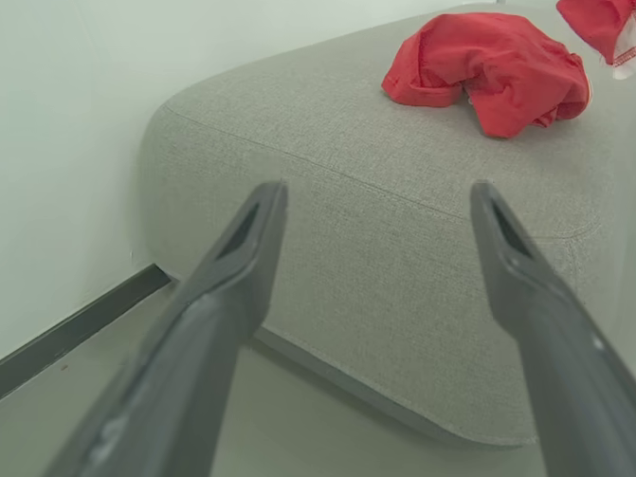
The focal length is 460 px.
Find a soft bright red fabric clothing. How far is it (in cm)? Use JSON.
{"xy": [487, 54], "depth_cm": 45.4}
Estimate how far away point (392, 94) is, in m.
0.52
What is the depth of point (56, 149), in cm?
52.4
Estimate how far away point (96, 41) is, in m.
0.52
